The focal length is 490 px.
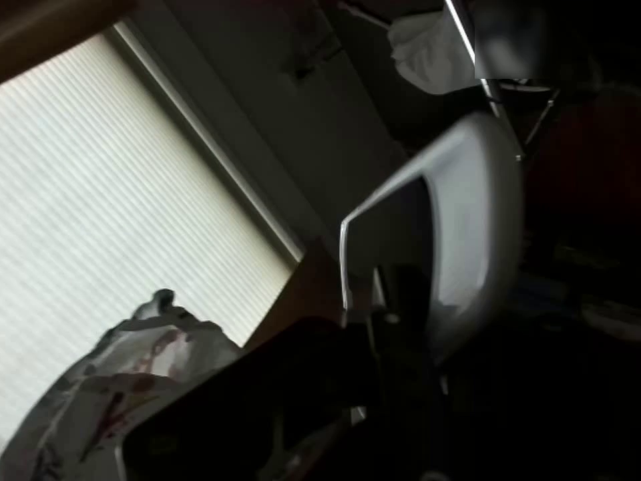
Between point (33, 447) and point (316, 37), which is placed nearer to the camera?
point (33, 447)

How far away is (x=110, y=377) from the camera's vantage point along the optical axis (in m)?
0.35

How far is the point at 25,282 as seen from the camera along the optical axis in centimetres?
112.4

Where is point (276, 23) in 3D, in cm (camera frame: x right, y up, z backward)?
(-15.5, 75.7, -170.5)

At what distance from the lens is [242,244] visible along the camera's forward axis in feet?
5.23

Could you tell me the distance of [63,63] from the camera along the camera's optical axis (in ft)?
4.00

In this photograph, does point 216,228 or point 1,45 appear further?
point 216,228

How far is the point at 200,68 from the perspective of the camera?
1498mm

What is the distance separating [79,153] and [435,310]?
1.30m

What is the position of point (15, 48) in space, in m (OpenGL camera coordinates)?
(-0.604, 0.381, -0.958)

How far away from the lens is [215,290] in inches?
60.04

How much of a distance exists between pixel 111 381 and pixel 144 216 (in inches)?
42.26

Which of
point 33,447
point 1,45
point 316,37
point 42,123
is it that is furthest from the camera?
point 316,37

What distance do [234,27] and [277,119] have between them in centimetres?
32.3

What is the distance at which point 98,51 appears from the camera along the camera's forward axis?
127.9 centimetres

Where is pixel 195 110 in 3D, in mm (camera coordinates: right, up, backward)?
(-376, 390, -1462)

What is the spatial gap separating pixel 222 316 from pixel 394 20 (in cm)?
98.0

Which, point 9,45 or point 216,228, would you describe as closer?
point 9,45

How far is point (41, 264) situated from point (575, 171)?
1820 millimetres

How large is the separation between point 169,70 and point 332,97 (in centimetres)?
66.9

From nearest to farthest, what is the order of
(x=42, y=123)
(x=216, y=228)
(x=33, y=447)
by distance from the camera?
(x=33, y=447)
(x=42, y=123)
(x=216, y=228)

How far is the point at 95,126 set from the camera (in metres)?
1.27

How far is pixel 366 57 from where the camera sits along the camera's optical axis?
4.370 ft
